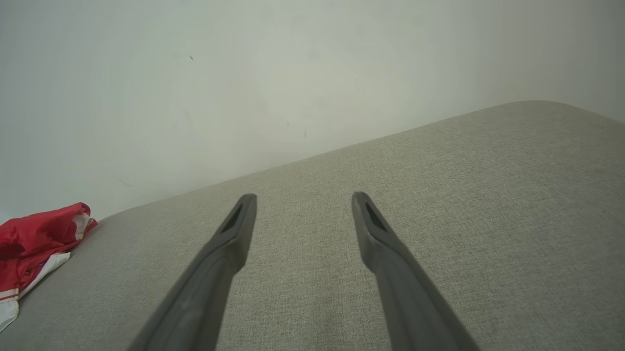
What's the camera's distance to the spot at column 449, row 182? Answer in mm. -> roughly 258 millimeters
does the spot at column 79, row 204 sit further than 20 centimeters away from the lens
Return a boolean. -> true
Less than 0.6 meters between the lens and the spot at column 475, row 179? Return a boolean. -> true
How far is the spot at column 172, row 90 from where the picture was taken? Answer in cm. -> roughly 53.7 centimeters
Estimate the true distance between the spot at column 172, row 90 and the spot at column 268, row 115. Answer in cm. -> roughly 22.4 centimeters
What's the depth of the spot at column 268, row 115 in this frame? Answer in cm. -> roughly 55.3 centimeters
